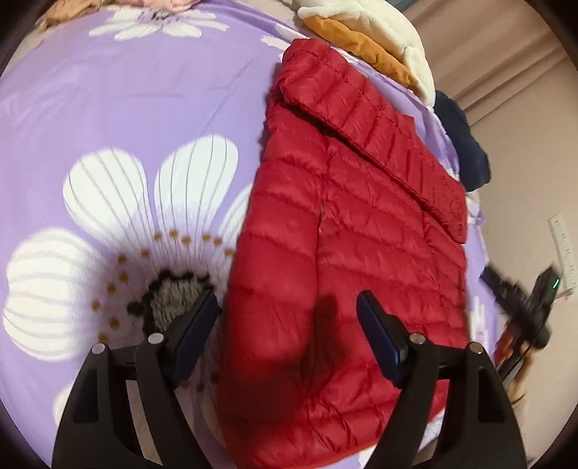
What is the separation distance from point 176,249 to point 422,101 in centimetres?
63.0

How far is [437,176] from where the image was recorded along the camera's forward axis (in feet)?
0.932

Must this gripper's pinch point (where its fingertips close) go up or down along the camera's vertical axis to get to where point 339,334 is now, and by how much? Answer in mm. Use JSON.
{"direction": "down", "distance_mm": 29}

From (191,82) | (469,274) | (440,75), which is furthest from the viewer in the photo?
(440,75)

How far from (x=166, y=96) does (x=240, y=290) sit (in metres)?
0.179

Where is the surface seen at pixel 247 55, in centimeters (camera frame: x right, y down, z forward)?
(-5.9, -26.1, 23.7)

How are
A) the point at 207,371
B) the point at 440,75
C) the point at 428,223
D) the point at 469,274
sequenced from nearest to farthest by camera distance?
the point at 207,371 < the point at 428,223 < the point at 469,274 < the point at 440,75

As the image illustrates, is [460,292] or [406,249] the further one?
[460,292]

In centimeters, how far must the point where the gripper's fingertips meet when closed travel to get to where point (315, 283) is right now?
2.0

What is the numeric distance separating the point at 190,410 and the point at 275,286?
0.095 m

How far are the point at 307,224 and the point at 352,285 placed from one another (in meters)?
0.055

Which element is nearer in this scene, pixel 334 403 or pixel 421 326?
pixel 334 403

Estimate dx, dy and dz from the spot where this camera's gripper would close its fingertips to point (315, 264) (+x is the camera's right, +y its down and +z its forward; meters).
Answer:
(0.018, -0.016, 0.017)

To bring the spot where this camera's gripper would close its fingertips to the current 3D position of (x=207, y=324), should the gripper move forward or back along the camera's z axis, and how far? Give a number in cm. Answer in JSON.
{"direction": "back", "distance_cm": 3.8}

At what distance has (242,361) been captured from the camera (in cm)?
10.5

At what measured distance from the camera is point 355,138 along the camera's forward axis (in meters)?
0.203

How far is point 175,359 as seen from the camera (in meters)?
0.062

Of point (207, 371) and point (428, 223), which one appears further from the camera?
point (428, 223)

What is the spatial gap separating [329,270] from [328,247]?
1.8 centimetres

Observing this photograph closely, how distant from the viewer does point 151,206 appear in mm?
119

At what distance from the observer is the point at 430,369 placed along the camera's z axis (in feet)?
0.173

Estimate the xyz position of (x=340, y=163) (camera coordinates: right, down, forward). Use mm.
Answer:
(47, -67, 191)

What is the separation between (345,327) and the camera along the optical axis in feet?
0.453

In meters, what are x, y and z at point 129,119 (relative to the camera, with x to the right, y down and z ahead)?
(-0.126, -0.093, 0.123)

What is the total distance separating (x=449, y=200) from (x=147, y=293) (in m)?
0.396

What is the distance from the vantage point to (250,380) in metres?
0.101

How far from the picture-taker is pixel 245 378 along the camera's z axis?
0.101 m
